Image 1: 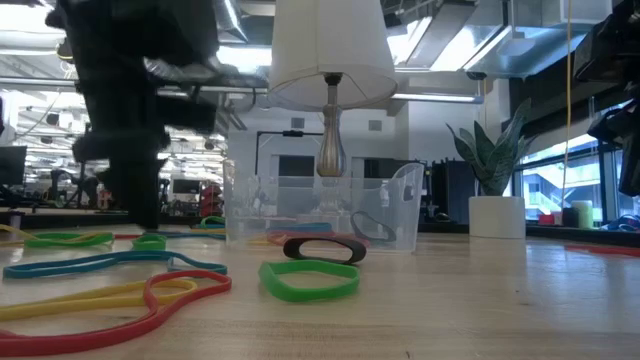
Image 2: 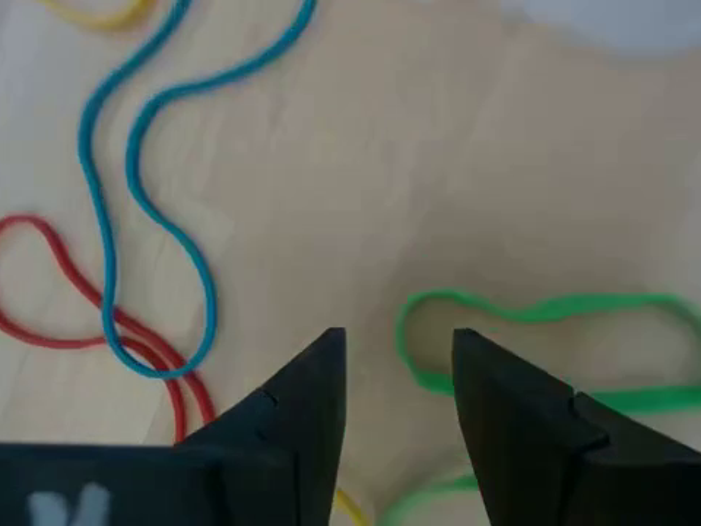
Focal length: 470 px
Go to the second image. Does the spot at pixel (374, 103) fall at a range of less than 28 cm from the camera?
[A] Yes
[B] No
A
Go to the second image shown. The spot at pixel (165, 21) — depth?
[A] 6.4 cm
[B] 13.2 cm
B
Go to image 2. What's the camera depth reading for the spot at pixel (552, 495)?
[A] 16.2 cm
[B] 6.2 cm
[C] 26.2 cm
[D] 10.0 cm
B
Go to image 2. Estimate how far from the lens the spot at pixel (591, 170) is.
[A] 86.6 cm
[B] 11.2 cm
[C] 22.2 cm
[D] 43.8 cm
B
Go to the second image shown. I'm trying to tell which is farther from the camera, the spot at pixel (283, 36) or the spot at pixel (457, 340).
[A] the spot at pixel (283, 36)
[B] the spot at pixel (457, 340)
A
